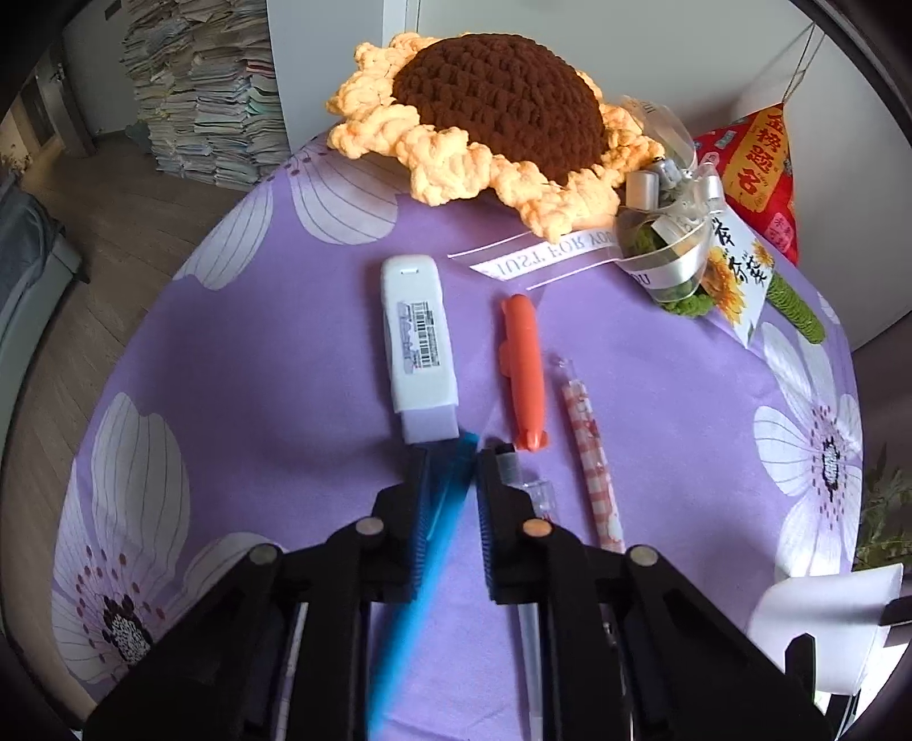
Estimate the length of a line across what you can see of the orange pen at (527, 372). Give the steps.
Physical size ≈ 1.5 cm
Edges: (505, 375), (542, 370)
Size in pixels = √((542 − 505)² + (375 − 370)²) = 37 px
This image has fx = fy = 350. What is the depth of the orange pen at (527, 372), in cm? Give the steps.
Depth = focal length × physical size / size in pixels = 350 × 1.5 / 37 = 14.2 cm
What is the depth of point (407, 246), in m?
0.161
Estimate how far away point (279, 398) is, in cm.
12.7
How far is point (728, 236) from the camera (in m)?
0.166
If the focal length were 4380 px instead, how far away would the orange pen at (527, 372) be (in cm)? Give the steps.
Depth = focal length × physical size / size in pixels = 4380 × 1.5 / 37 = 177.6 cm
